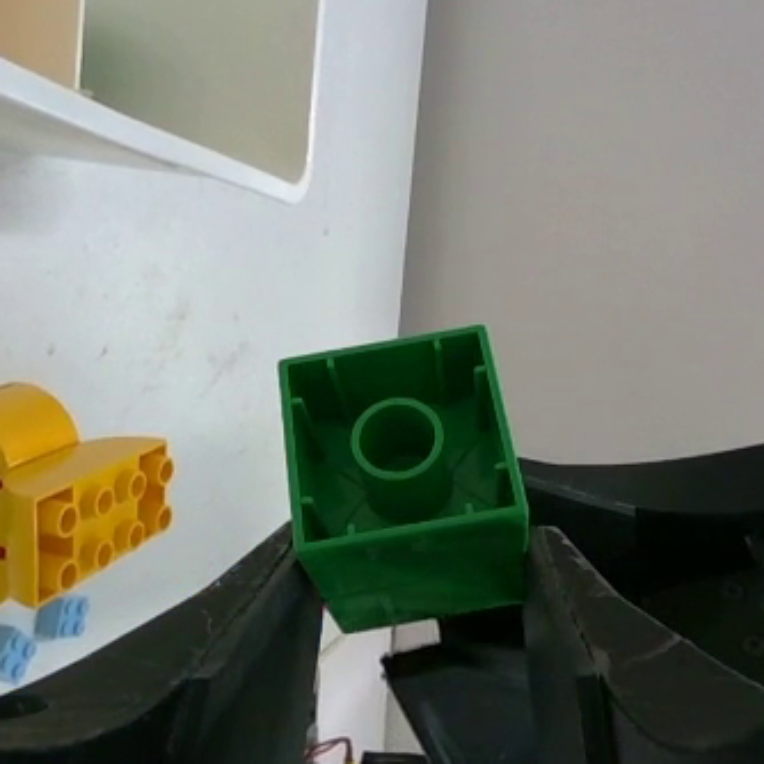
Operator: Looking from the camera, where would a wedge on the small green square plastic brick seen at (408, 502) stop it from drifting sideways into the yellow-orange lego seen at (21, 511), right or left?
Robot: left
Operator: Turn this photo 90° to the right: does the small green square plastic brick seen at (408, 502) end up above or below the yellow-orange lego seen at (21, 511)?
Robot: below
